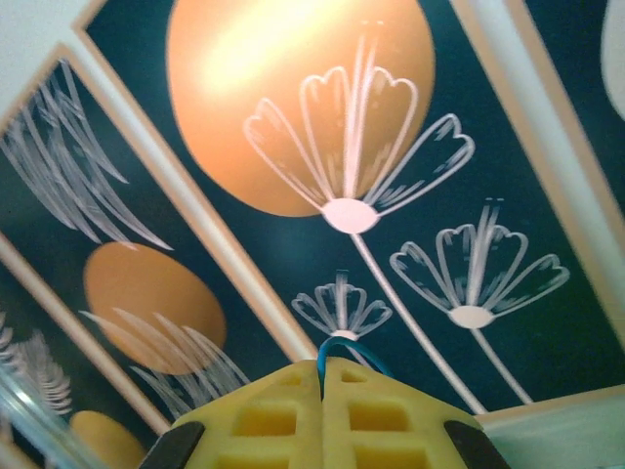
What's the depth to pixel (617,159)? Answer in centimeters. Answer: That's 32 centimeters.
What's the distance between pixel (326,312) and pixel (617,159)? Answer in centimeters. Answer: approx 32 centimeters
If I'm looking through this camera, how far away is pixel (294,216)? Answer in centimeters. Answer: 43 centimeters or so.
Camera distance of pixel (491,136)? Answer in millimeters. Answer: Estimated at 336 millimeters.
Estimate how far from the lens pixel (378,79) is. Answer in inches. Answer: Close to 14 inches.
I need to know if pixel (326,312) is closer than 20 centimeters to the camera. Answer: Nope
